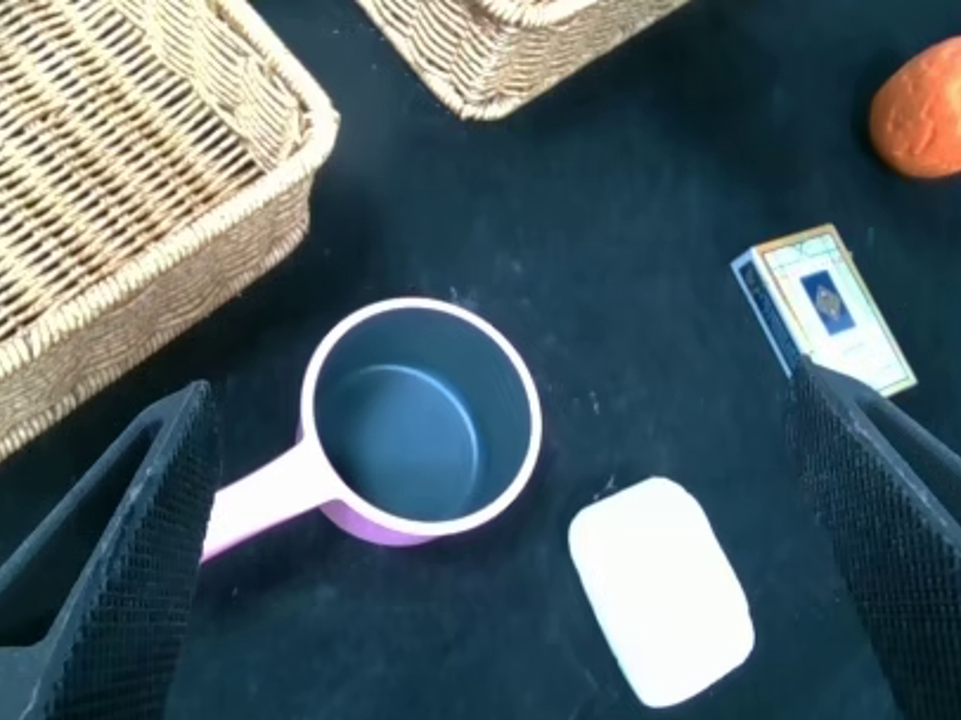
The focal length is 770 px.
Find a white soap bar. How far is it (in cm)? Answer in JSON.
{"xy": [647, 553], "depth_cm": 31.6}
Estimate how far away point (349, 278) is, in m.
0.333
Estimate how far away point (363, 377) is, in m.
0.316
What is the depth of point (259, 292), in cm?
32.0
